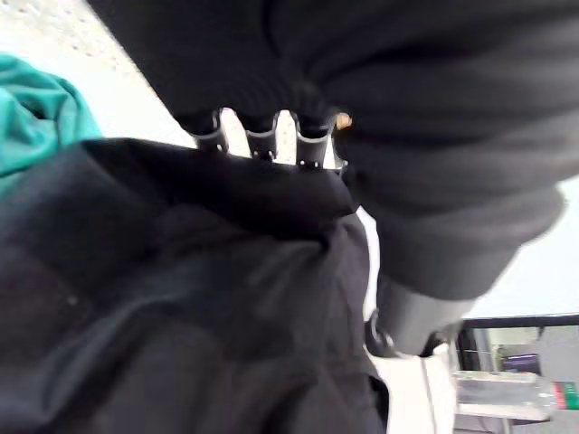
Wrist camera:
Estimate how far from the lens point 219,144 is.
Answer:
5.3 in
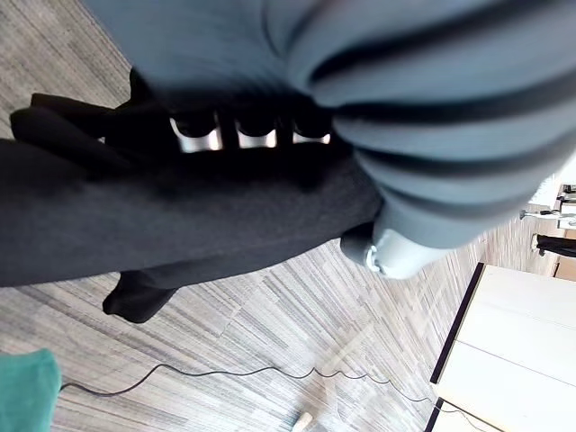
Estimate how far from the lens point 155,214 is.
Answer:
2.8 in
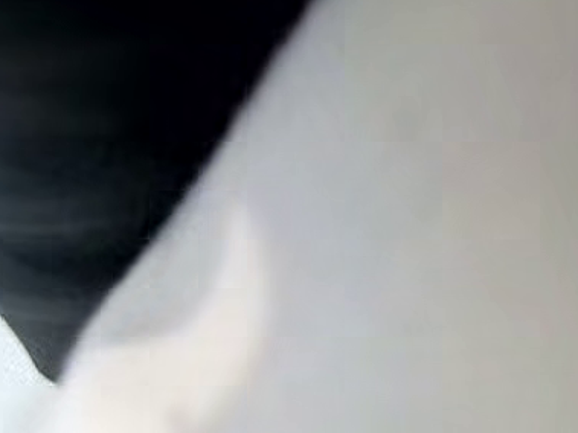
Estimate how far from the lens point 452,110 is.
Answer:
3.4 in
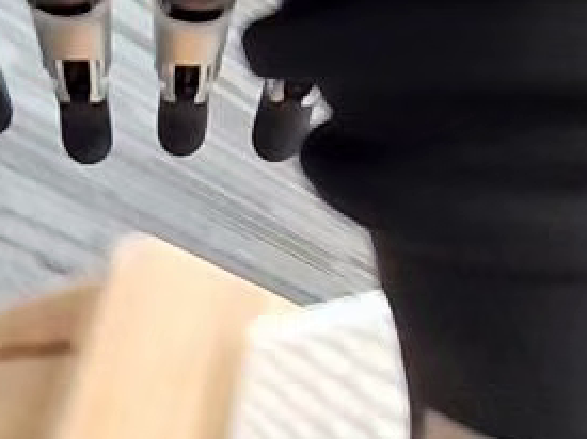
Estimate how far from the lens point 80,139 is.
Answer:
6.6 in
